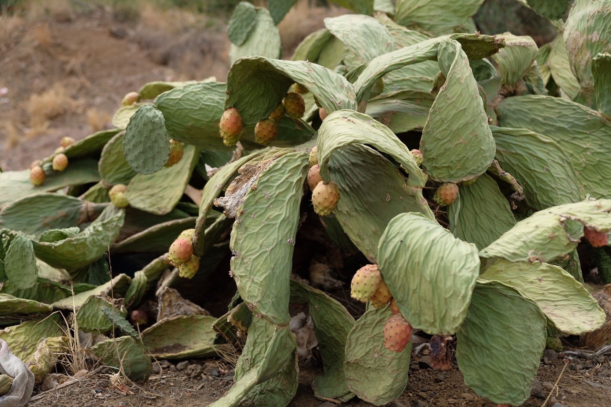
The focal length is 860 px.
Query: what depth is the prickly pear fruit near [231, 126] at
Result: 176 cm.
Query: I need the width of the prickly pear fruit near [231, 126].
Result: 5 cm.
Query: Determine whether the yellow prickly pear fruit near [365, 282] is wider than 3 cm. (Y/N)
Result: Y.
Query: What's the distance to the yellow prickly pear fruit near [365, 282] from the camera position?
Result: 137 cm.
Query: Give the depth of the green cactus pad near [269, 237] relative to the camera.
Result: 152 cm.
